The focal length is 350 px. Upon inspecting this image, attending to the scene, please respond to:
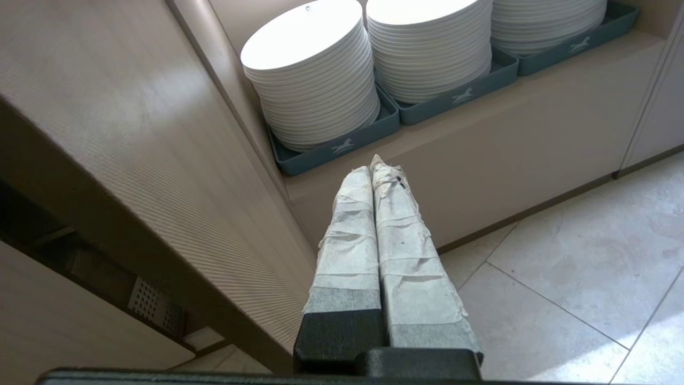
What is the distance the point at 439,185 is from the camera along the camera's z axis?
76.3 cm

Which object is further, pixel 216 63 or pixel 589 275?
pixel 589 275

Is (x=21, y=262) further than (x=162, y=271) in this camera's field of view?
Yes

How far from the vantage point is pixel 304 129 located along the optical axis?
0.672m

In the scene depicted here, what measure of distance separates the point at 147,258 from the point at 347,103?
0.584 m

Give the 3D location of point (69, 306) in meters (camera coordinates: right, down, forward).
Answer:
(-0.527, 0.214, 0.652)

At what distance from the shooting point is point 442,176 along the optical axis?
0.747 meters

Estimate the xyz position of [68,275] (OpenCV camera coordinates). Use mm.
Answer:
(-499, 145, 616)

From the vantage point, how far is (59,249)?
0.710 meters

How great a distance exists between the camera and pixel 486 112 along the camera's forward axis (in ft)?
2.235

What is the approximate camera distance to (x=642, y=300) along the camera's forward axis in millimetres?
758

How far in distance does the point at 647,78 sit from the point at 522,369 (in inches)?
26.61

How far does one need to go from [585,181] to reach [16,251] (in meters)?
1.238

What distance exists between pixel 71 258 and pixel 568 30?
1119 millimetres

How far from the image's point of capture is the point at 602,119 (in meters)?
0.778

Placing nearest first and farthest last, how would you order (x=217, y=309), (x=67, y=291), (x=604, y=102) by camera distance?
(x=217, y=309)
(x=67, y=291)
(x=604, y=102)

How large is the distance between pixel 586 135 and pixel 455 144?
1.172 feet

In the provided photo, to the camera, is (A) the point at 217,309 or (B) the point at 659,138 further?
(B) the point at 659,138

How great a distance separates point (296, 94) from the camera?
0.618 meters

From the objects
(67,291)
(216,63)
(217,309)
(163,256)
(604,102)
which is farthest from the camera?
(604,102)

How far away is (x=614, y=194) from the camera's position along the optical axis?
929 millimetres

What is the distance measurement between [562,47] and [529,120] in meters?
0.158

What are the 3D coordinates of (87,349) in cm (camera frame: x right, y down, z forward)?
(-56.9, 34.3, 75.6)
